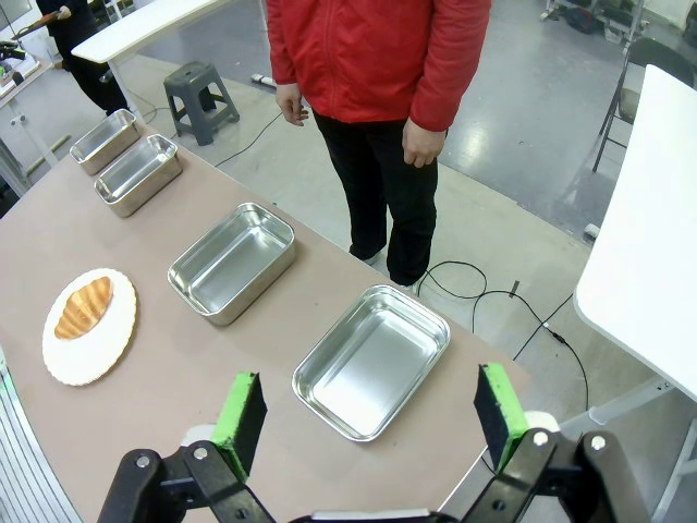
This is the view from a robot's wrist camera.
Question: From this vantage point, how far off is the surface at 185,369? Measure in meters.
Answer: 0.527 meters.

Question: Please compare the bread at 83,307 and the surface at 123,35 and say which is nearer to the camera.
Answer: The bread at 83,307.

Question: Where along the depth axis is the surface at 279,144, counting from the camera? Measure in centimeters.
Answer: 215.6 centimeters.

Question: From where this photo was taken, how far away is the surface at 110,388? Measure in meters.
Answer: 0.517 meters.

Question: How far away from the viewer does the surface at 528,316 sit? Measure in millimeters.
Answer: 1447 millimeters.

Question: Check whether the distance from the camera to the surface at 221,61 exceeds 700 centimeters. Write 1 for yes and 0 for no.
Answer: 0

